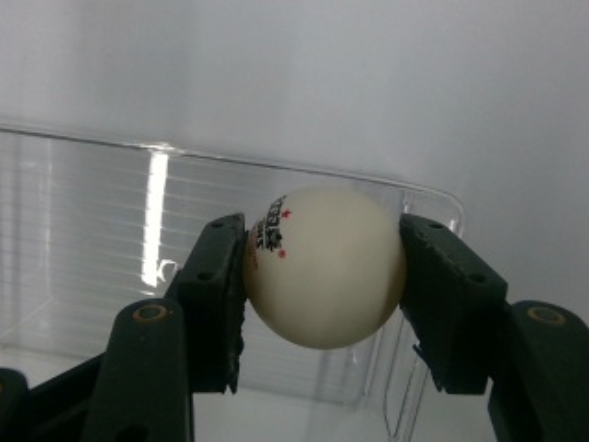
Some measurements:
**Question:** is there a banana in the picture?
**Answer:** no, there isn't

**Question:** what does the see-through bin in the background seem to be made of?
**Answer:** it looks like clear plastic.

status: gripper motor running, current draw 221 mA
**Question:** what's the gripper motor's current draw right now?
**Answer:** 221 mA

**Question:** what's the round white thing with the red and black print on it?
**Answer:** it looks like a ping pong ball.

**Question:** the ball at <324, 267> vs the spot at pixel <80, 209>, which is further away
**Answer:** It's the spot at pixel <80, 209>.

